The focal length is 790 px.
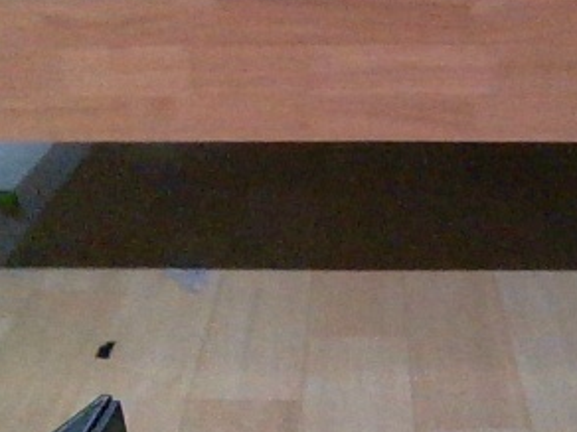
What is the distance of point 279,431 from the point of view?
0.880 metres

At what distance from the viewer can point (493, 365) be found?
0.945 m

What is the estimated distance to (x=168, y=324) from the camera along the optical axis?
1.067 metres

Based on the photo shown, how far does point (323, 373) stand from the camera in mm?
959

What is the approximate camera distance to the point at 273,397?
3.052 ft

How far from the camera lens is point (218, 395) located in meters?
0.938
